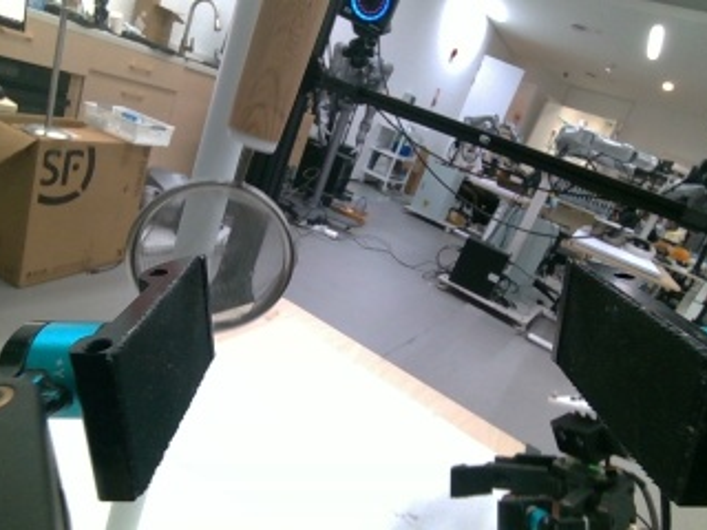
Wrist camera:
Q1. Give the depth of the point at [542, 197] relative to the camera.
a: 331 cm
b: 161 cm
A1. a

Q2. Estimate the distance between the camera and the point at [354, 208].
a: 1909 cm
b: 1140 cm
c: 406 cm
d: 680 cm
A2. c

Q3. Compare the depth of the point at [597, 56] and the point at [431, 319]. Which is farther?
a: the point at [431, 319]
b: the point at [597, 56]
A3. b

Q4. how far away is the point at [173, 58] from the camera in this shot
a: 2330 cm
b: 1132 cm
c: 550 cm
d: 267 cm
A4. d

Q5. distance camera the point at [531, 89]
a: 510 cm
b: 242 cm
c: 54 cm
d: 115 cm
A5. a

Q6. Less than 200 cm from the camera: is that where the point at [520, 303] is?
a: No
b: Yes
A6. a

